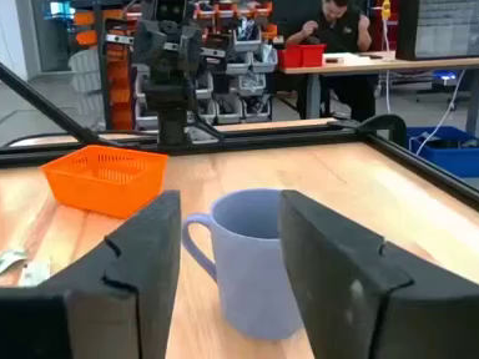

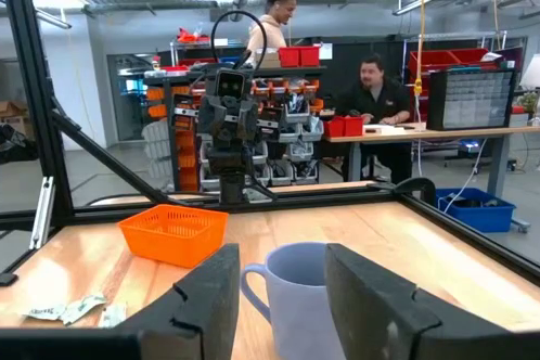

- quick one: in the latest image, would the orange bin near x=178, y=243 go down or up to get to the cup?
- down
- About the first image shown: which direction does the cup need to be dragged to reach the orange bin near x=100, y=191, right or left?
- left
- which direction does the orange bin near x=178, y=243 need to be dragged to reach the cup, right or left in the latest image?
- right
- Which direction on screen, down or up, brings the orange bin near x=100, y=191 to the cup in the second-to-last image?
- down
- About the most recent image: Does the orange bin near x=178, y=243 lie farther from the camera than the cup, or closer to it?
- farther
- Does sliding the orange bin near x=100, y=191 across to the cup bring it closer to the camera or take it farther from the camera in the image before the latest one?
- closer
